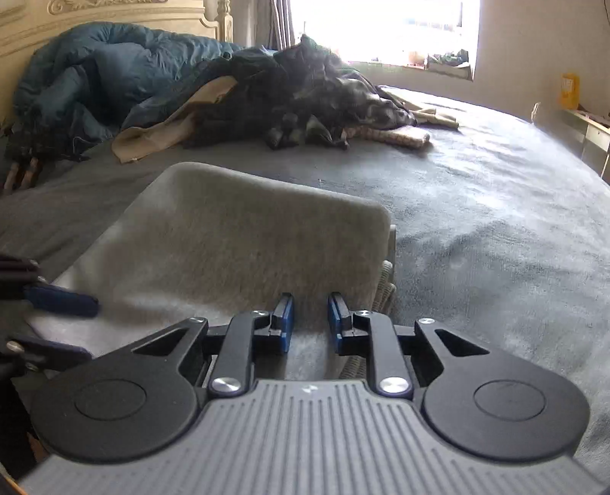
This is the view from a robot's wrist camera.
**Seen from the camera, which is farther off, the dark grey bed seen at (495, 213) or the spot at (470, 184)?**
Given the dark grey bed seen at (495, 213) and the spot at (470, 184), the farther one from the lens is the spot at (470, 184).

